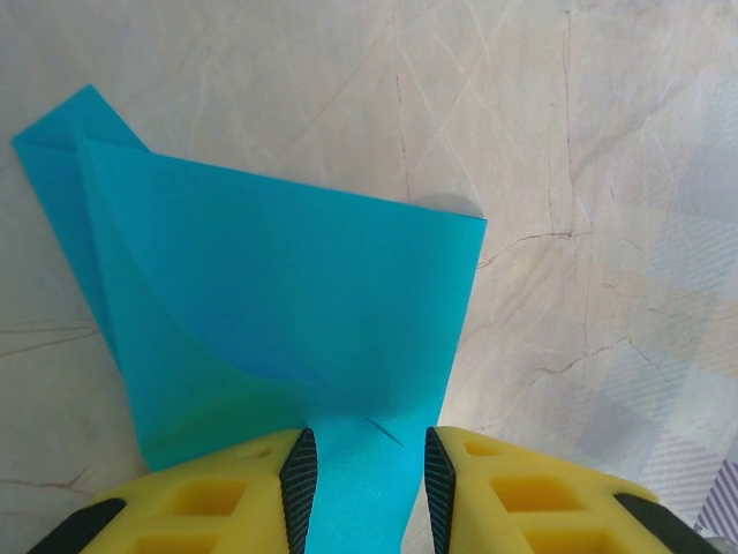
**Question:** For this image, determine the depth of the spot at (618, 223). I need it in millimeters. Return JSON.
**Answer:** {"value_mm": 150}

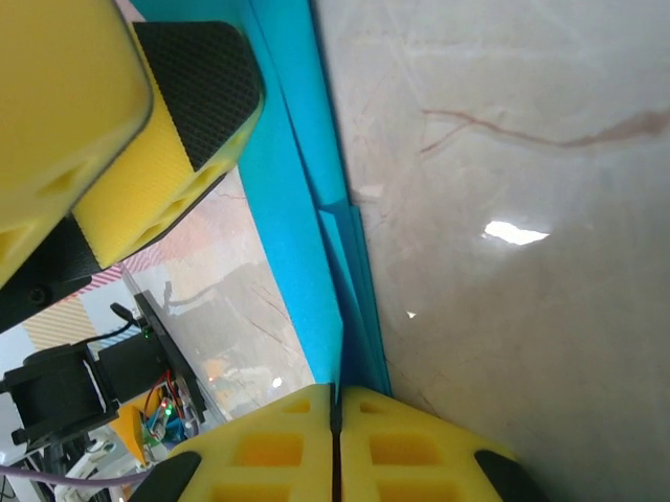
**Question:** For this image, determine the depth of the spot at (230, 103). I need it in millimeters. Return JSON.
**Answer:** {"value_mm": 76}

